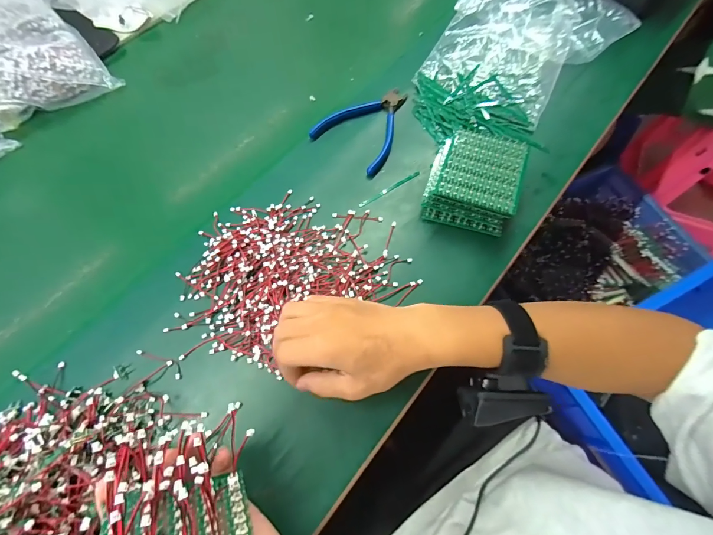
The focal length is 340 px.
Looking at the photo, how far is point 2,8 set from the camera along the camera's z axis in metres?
0.519

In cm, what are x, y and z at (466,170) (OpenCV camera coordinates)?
(11.6, -10.2, 36.2)

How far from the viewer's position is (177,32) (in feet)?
1.969

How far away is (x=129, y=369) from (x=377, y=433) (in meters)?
0.245

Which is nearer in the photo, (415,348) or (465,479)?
(415,348)

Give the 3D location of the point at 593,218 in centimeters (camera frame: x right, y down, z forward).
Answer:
(61.2, -12.6, 88.7)

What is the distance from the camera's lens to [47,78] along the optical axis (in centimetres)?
50.0

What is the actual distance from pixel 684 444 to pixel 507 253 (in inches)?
8.16

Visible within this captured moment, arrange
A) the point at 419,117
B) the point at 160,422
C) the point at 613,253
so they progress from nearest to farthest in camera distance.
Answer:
1. the point at 160,422
2. the point at 419,117
3. the point at 613,253

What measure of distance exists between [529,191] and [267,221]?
1.018ft

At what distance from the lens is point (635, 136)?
1.206 meters

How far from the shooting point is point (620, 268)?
0.815 metres

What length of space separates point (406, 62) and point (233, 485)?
1.840 feet

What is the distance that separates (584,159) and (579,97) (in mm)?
116

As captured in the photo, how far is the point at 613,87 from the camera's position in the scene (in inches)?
19.18

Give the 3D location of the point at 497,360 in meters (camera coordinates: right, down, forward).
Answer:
(0.107, 0.071, 0.262)

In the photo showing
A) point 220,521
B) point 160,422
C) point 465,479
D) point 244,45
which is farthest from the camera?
point 244,45

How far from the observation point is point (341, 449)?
310 mm

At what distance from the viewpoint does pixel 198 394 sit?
0.325 m

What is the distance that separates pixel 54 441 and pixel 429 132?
502 millimetres

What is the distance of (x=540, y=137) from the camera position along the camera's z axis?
0.448m

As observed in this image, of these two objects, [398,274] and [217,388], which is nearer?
[217,388]

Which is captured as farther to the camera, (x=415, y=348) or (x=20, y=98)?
(x=20, y=98)
